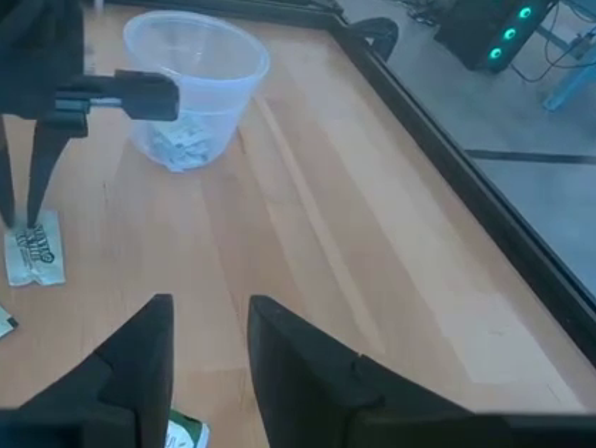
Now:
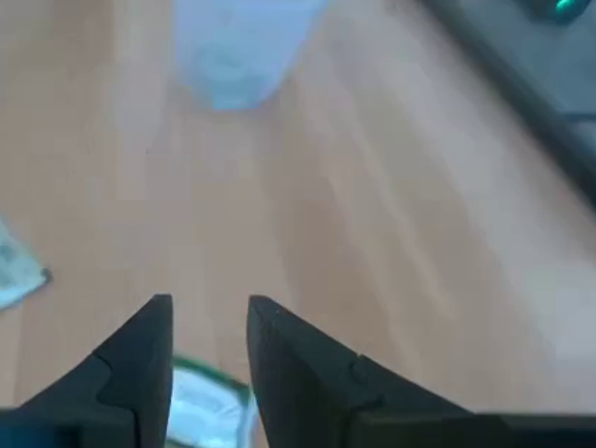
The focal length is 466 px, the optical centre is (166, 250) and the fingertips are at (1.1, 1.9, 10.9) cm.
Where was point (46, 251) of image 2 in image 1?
[13, 301]
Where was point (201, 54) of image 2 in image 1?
[157, 124]
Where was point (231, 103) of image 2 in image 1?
[187, 162]
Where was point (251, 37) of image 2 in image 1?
[201, 108]
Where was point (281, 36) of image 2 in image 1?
[227, 106]
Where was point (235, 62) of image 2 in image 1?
[189, 129]
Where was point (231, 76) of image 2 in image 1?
[186, 141]
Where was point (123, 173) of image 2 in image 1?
[86, 227]
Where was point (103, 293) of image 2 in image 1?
[67, 338]
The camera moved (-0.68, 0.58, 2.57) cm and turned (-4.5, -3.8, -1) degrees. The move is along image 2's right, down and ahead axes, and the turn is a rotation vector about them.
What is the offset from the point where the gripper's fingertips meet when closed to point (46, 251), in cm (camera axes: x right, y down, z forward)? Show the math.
In image 1: (13, 301)
Lens distortion: small
Without the rotation = (13, 301) rotated by (4.5, 3.8, 1) degrees = (47, 261)
Shift in y = 261 - 251 = 10 px
Pixels from centre = 261 - 250 = 11 px
Depth = (focal length * move down - pixels from centre * move ahead) / shift = (466 * 0.58 - 11 * 2.57) / 10 = (270.28 - 28.27) / 10 = 242.01 / 10 = 24.2 cm
Right of the camera = (x - centre x) * depth / focal length = (46 - 166) * 24.2 / 466 = -6.2 cm
Down from the camera = (y - centre y) * depth / focal length = (251 - 250) * 24.2 / 466 = 0.1 cm
From the fingertips = (right, down, depth) - fingertips = (-6.2, 0.1, 24.2) - (1.1, 1.9, 10.9) = (-7.3, -1.8, 13.3) cm
Between the fingers? no
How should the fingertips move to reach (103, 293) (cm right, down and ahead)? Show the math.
In image 1: (67, 338)
Lens distortion: small
Without the rotation = (67, 338) rotated by (4.5, 3.8, 1) degrees = (99, 298)
Shift in y = 298 - 293 = 5 px, too small to triangulate
Depth by eye: about 23.4 cm
Right of the camera = (x - centre x) * depth / focal length = (103 - 166) * 23.4 / 466 = -3.2 cm
Down from the camera = (y - centre y) * depth / focal length = (293 - 250) * 23.4 / 466 = 2.2 cm
From the fingertips = (right, down, depth) - fingertips = (-3.2, 2.2, 23.4) - (1.1, 1.9, 10.9) = (-4.3, 0.3, 12.5) cm
Between the fingers? no
